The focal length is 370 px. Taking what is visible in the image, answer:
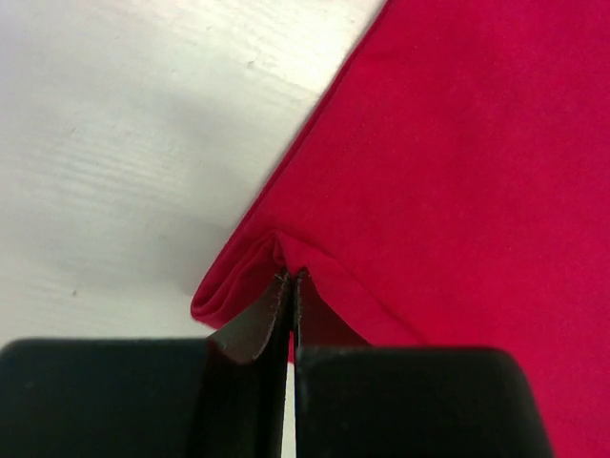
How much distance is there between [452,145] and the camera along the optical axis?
156mm

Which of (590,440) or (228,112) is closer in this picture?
(228,112)

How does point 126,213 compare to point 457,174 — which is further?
point 457,174

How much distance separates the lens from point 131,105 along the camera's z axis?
0.125 meters

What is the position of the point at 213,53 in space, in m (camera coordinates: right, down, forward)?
(-0.033, -0.060, 0.125)

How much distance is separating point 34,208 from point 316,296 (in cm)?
10.5

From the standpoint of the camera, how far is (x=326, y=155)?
0.146 metres

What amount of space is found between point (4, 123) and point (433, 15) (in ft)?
0.498

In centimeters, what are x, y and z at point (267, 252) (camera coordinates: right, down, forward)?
(-1.7, 0.8, 14.8)

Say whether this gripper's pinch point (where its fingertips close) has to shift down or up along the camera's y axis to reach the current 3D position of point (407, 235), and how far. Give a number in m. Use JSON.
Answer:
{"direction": "up", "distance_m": 0.023}

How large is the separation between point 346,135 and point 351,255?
2.01 inches

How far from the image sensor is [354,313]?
172 millimetres

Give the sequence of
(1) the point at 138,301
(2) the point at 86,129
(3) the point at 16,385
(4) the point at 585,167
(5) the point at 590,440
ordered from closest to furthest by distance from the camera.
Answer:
1. (3) the point at 16,385
2. (2) the point at 86,129
3. (1) the point at 138,301
4. (4) the point at 585,167
5. (5) the point at 590,440

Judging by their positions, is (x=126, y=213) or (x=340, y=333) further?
(x=126, y=213)

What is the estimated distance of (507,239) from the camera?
178 millimetres

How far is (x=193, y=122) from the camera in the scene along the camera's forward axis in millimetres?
131

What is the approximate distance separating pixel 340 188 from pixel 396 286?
0.183 ft

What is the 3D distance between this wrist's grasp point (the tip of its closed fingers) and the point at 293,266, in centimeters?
1.1

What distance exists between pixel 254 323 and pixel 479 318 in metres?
0.144

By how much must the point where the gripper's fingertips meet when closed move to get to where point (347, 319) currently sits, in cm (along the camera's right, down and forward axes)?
(2.5, 1.6, 2.4)

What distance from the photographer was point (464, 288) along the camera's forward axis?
7.19 inches

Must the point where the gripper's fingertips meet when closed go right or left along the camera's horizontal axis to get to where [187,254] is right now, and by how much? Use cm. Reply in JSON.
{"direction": "left", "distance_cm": 4.1}

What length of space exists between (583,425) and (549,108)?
0.198m

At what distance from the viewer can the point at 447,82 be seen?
5.77 inches

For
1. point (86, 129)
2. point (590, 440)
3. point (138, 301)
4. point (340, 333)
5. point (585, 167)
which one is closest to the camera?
point (340, 333)

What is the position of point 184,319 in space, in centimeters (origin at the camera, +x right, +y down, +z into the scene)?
(-5.4, 3.7, 15.9)

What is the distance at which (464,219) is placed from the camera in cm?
17.0
